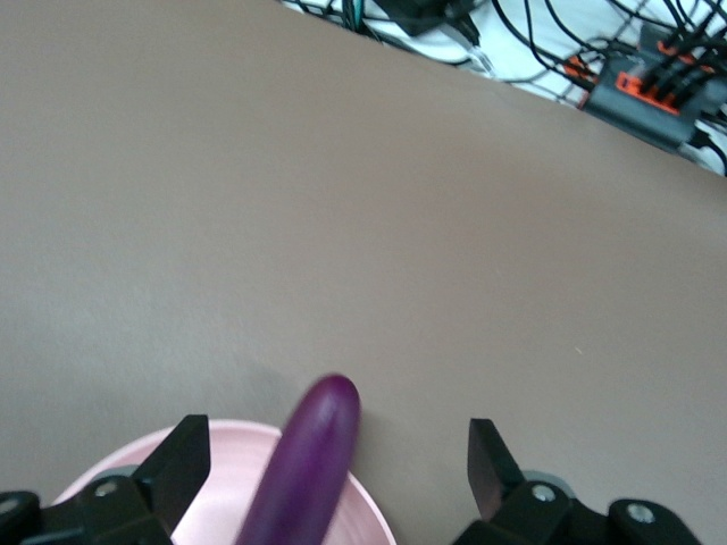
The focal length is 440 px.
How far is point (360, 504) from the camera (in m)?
0.235
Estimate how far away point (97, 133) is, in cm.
32.5
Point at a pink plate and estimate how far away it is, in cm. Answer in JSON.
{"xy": [241, 445], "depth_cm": 24.7}
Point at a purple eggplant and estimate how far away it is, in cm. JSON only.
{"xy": [303, 479], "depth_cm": 20.2}
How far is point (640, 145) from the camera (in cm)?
38.9
